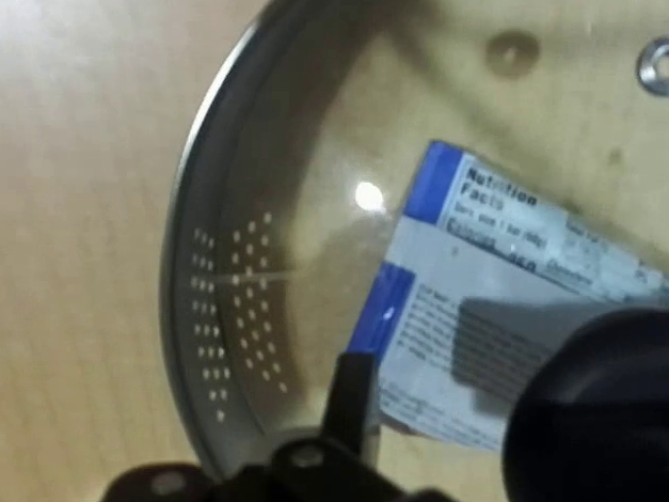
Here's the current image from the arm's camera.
Prompt: Which of these is closer to the viewer: the spot at pixel 384,367 or the spot at pixel 579,433?
A. the spot at pixel 384,367
B. the spot at pixel 579,433
Response: B

Prompt: Which is further into the scene, the spot at pixel 527,467 or the white-and-blue printed packet at 527,289?
A. the white-and-blue printed packet at 527,289
B. the spot at pixel 527,467
Response: A

Prompt: Is the spot at pixel 345,102 less than 100mm out from the lens?
A. Yes
B. No
Response: B

Prompt: Based on this photo, what's the distance between the spot at pixel 288,91 and the white-and-blue printed packet at 527,289?
A. 76mm
B. 38mm
C. 19mm
Response: A

Prompt: Could you check which is nearer to the camera, the spot at pixel 4,491 or the spot at pixel 398,298?
A. the spot at pixel 4,491
B. the spot at pixel 398,298
Response: B

